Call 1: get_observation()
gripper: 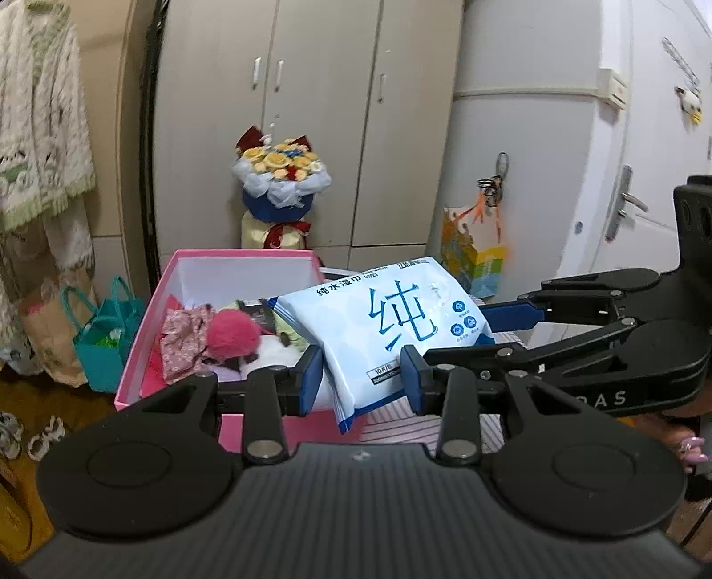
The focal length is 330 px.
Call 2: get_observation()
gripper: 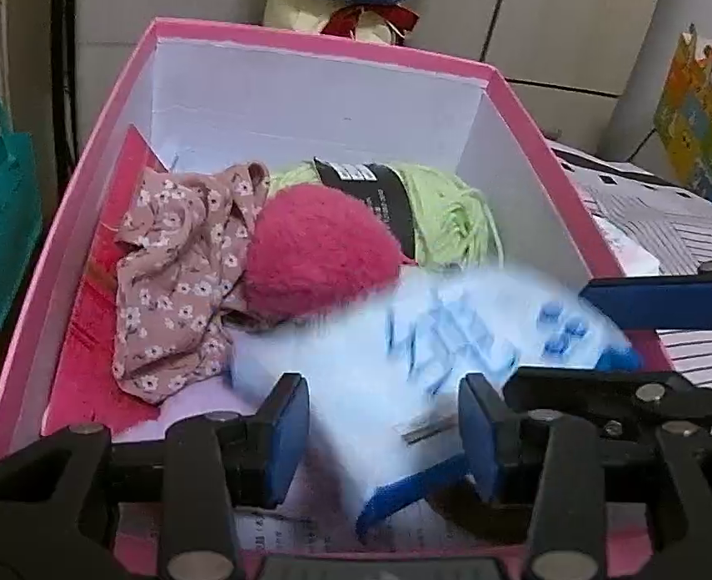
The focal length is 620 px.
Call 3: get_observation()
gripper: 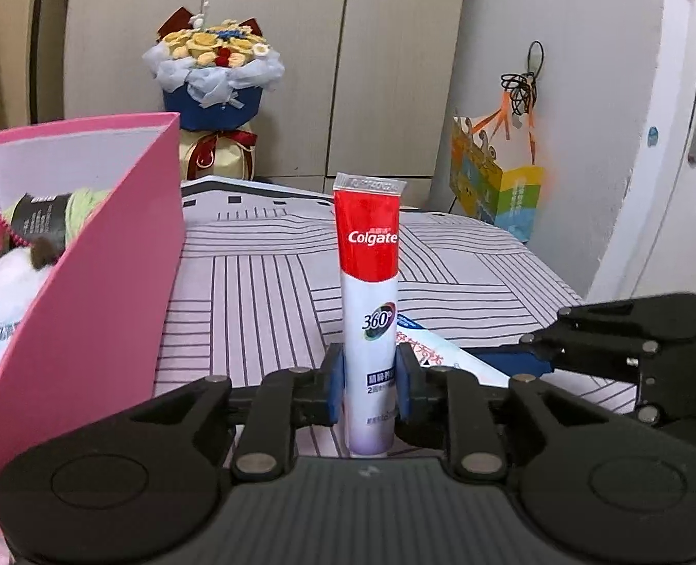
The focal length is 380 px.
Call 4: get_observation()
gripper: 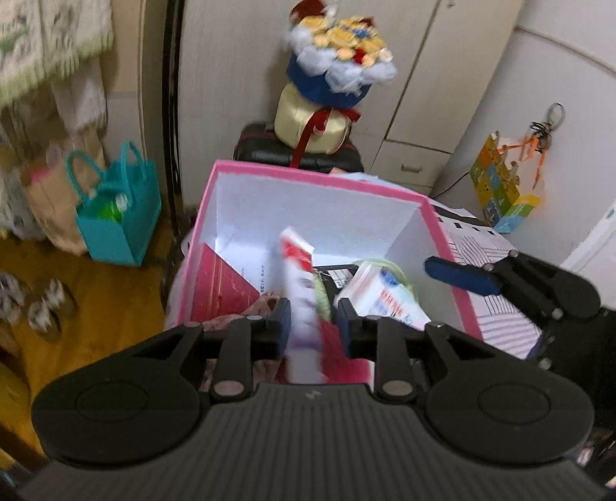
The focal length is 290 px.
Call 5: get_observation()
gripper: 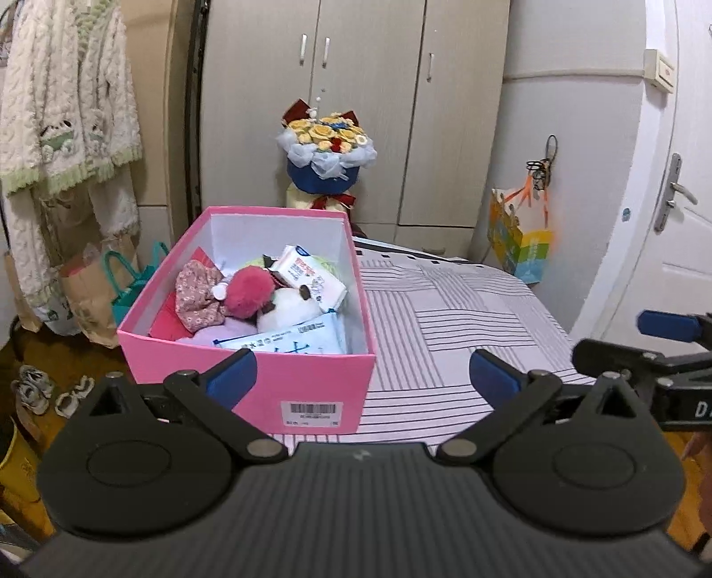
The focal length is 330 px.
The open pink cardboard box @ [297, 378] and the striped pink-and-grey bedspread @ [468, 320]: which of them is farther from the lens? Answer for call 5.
striped pink-and-grey bedspread
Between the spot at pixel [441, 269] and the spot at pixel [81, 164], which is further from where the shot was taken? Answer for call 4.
spot at pixel [81, 164]
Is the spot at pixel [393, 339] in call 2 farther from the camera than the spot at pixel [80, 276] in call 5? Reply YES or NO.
NO.
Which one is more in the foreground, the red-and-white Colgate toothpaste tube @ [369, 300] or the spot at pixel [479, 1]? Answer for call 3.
red-and-white Colgate toothpaste tube @ [369, 300]
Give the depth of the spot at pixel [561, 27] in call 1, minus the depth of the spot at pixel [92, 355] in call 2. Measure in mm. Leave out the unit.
408
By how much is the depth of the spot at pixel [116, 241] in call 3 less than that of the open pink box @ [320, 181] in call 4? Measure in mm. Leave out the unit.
115
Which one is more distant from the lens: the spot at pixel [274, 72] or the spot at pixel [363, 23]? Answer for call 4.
spot at pixel [274, 72]
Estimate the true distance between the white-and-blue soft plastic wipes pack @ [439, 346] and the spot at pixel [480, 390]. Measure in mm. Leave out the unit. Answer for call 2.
48
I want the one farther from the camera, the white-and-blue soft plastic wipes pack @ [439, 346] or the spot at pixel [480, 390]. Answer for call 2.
white-and-blue soft plastic wipes pack @ [439, 346]
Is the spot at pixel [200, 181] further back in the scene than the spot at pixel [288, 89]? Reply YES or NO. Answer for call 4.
YES.
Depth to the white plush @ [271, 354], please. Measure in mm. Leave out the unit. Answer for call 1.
335
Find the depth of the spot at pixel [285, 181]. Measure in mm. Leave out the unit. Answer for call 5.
1068
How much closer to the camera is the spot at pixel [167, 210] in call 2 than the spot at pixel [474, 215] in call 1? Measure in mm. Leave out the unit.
781
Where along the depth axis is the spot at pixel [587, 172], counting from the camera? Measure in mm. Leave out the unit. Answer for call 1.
657
